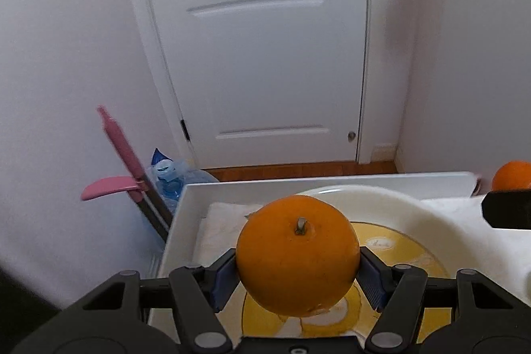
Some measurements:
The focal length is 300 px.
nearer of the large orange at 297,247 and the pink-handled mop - The large orange
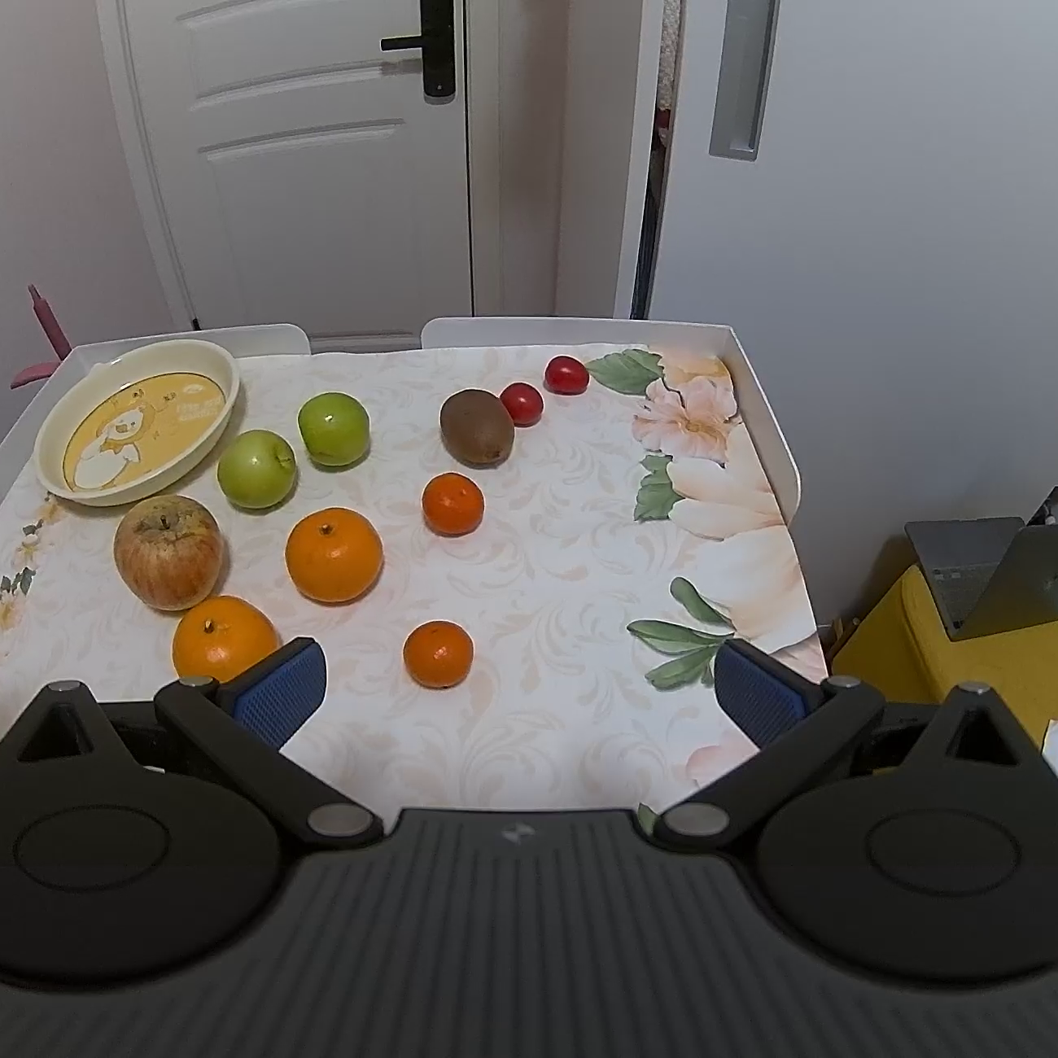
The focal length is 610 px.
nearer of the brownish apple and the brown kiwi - The brownish apple
